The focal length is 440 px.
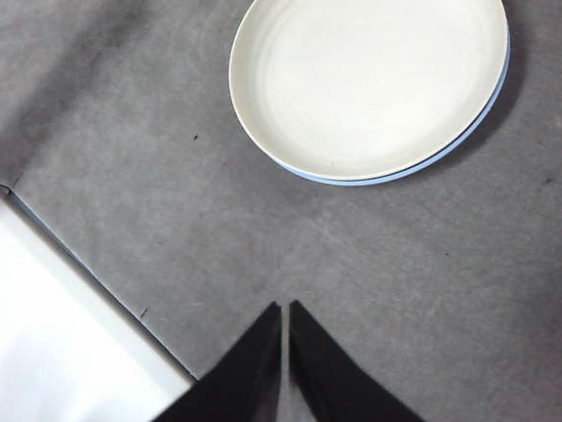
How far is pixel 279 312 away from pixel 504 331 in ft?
0.69

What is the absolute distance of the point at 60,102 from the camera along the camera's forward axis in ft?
1.55

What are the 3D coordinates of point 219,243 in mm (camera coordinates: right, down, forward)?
(-51, 27, 359)

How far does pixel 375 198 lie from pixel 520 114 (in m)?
0.11

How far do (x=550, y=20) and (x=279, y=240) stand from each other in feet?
0.83

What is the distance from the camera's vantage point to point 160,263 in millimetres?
373

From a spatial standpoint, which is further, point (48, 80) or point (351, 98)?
point (48, 80)

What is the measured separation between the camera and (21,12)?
21.42 inches

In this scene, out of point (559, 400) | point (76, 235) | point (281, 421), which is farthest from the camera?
point (76, 235)

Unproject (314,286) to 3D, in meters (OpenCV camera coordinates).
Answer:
(0.025, 0.055, 0.321)

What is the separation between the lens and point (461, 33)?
32.2cm

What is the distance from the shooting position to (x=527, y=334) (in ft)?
0.87

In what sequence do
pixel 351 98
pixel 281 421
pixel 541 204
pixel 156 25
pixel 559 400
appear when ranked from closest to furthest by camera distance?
pixel 559 400
pixel 541 204
pixel 281 421
pixel 351 98
pixel 156 25

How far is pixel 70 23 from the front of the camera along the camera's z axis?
50.3 cm

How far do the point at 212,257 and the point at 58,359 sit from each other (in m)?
0.16

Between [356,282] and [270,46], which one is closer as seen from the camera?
[356,282]

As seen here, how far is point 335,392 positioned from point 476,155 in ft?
0.89

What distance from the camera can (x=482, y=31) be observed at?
31.0 centimetres

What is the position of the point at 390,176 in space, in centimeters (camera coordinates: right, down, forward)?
(7.6, -2.4, 30.3)

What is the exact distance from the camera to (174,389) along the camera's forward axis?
1.095ft

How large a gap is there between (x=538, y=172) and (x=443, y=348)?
0.426 ft

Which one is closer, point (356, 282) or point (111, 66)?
point (356, 282)

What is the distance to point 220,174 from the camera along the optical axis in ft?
1.24
